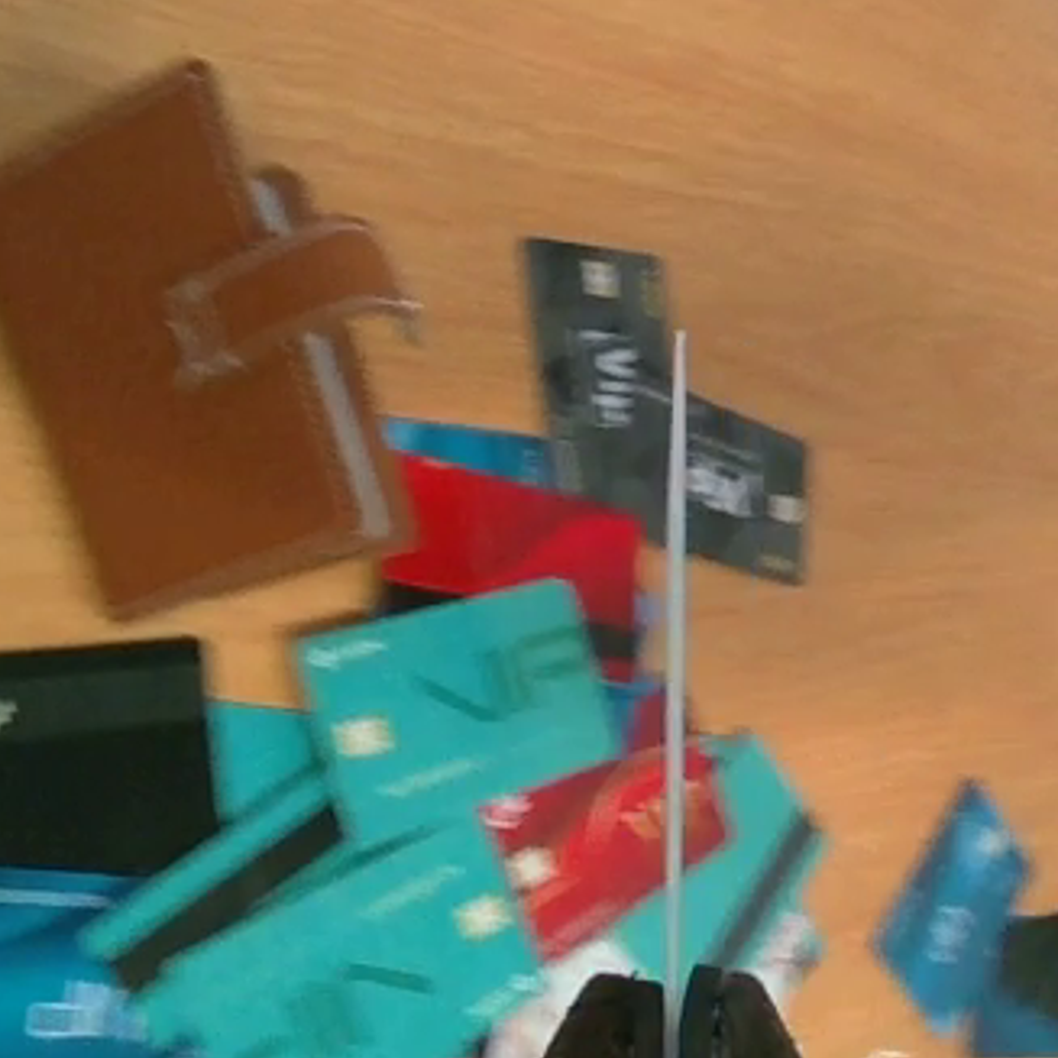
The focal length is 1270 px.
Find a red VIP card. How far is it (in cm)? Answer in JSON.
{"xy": [496, 532], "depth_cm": 35.8}
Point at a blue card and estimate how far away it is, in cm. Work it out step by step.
Pixel: (461, 703)
Edges: (433, 607), (484, 798)
Span in pixels = sqrt((484 - 433)^2 + (798 - 607)^2) = 198 px
Real span ≈ 5.2 cm
Depth = focal length * real span / span in pixels = 1270 * 5.2 / 198 = 33.4 cm
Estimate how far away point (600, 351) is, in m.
0.394
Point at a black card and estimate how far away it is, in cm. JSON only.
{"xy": [37, 758], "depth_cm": 27.7}
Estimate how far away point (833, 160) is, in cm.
48.0
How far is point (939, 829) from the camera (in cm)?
47.1
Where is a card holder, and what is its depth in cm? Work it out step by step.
Pixel: (173, 296)
Edges: (124, 96), (304, 568)
Span in pixels = sqrt((304 - 124)^2 + (568 - 96)^2) = 505 px
Real span ≈ 10.3 cm
Depth = focal length * real span / span in pixels = 1270 * 10.3 / 505 = 25.9 cm
